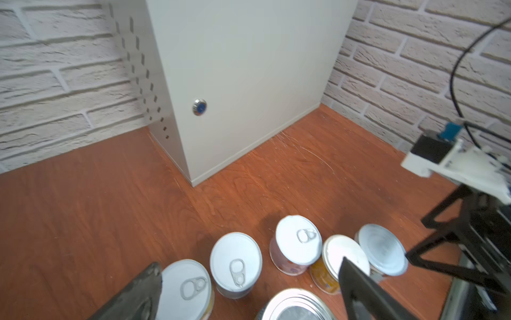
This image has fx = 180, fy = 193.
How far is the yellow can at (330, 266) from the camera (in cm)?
28.4
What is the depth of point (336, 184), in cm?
44.8
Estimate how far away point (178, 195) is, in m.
0.387
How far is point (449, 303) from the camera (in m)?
0.305
